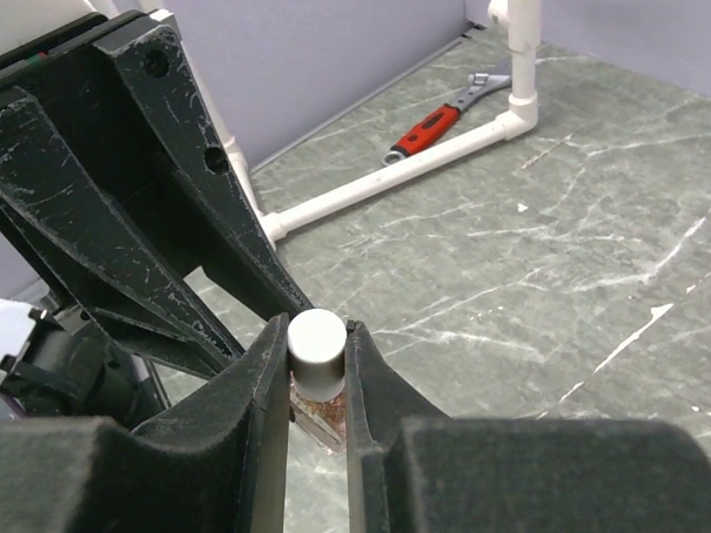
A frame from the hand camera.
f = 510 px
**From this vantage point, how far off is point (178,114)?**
Approx. 151 mm.

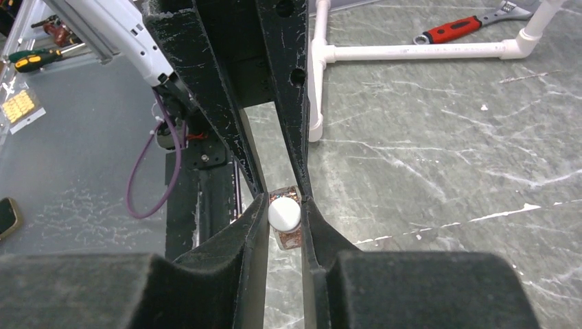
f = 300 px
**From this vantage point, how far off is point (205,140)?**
Approx. 545 mm.

